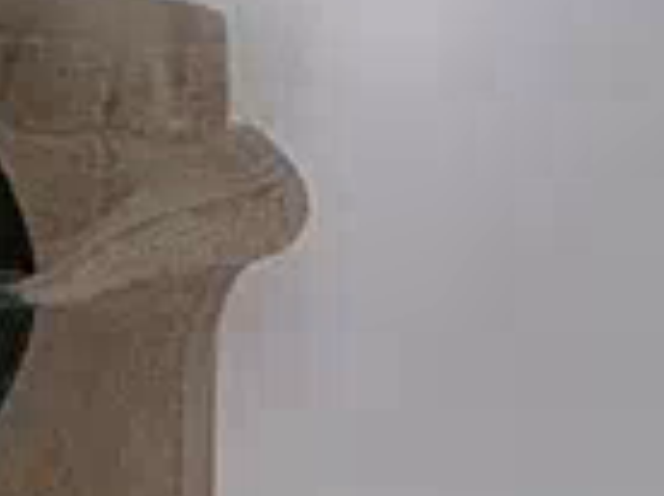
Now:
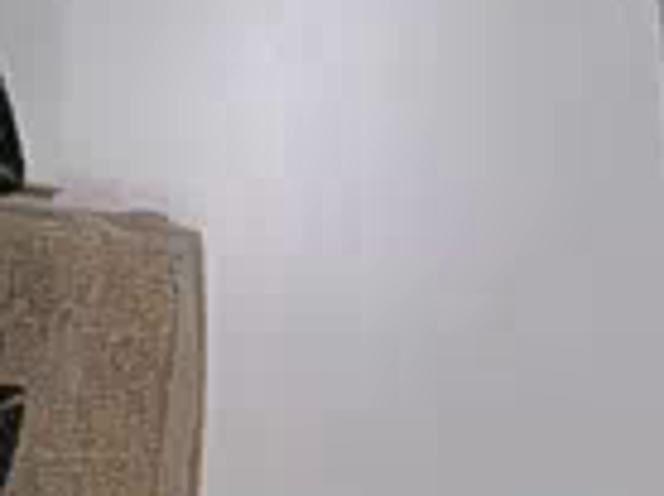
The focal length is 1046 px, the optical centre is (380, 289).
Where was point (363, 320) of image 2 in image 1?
[391, 105]
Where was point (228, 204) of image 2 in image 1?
out of view
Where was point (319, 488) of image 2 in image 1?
[344, 257]
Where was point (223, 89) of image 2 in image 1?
out of view
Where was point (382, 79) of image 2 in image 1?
out of view
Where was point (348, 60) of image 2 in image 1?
out of view
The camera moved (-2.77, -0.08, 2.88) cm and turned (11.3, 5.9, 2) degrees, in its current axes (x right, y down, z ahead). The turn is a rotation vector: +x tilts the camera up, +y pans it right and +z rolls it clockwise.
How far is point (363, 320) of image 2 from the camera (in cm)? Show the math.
In image 1: (391, 105)
Lens distortion: small
Without the rotation = (391, 105) rotated by (-11.3, -5.9, -2) degrees = (281, 315)
Shift in x = 281 - 363 = -82 px
Pixels from centre = 281 - 380 = -99 px
Depth = (focal length * move right - pixels from centre * move ahead) / shift = (1046 * (-2.77) - (-99) * 2.88) / (-82) = (-2897.42 - (-285.12)) / (-82) = -2612.3 / (-82) = 31.9 cm
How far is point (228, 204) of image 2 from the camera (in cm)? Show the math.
In image 1: out of view, so can't triangulate
Estimated depth ≈ 29.3 cm
